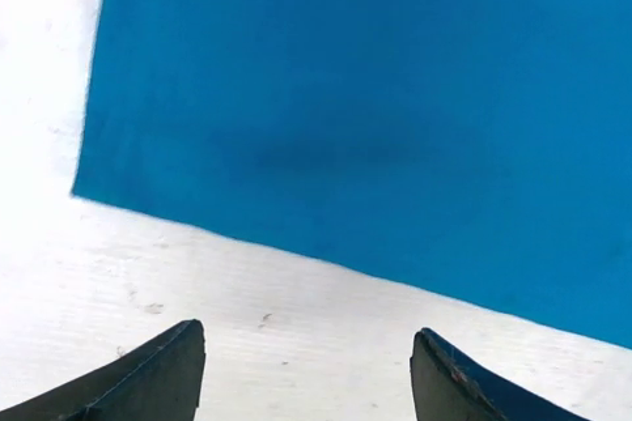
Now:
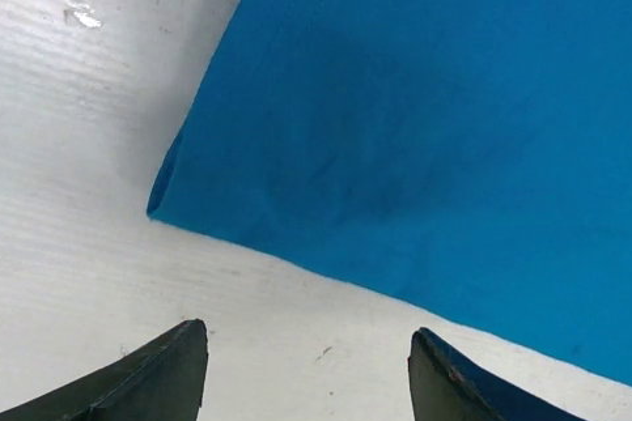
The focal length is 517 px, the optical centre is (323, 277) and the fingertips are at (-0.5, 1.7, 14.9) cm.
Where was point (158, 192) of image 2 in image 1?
[79, 173]
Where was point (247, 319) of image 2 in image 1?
[187, 291]
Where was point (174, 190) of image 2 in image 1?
[87, 163]
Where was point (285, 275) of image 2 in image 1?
[207, 243]
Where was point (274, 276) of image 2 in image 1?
[197, 246]
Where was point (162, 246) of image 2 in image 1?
[98, 226]
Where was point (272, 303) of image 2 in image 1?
[204, 273]
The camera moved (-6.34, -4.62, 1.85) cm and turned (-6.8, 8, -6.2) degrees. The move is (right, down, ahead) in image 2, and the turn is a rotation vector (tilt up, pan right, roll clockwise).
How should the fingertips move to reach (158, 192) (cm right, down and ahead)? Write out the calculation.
Match in image 1: (79, 173)
Lens distortion: small
Corrected for the turn = (79, 173) rotated by (6.8, -8, 6.2) degrees = (-9, 62)
Shift in x = -9 - 158 = -167 px
Pixels from centre = -9 - 323 = -332 px
Depth = (focal length · move right - pixels from centre · move ahead) / shift = (517 · (-6.34) - (-332) · 1.85) / (-167) = (-3277.78 - (-614.2)) / (-167) = -2663.58 / (-167) = 15.9 cm
Right of the camera = (x - centre x) · depth / focal length = (158 - 323) · 15.9 / 517 = -5.1 cm
Down from the camera = (y - centre y) · depth / focal length = (192 - 277) · 15.9 / 517 = -2.6 cm
Offset = (right, down, depth) - fingertips = (-5.1, -2.6, 15.9) - (-0.5, 1.7, 14.9) = (-4.6, -4.3, 1.0) cm
Is that point where the fingertips would close? no
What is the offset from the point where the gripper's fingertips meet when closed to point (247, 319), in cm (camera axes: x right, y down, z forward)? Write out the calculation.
Match in image 1: (187, 291)
Lens distortion: small
Corrected for the turn = (187, 291) rotated by (6.8, -8, 6.2) degrees = (108, 209)
Shift in x = 108 - 247 = -139 px
Pixels from centre = 108 - 323 = -215 px
Depth = (focal length · move right - pixels from centre · move ahead) / shift = (517 · (-6.34) - (-215) · 1.85) / (-139) = (-3277.78 - (-397.75)) / (-139) = -2880.03 / (-139) = 20.7 cm
Right of the camera = (x - centre x) · depth / focal length = (247 - 323) · 20.7 / 517 = -3.0 cm
Down from the camera = (y - centre y) · depth / focal length = (319 - 277) · 20.7 / 517 = 1.7 cm
Offset = (right, down, depth) - fingertips = (-3.0, 1.7, 20.7) - (-0.5, 1.7, 14.9) = (-2.5, 0.0, 5.8) cm
Is that point where the fingertips would close? no
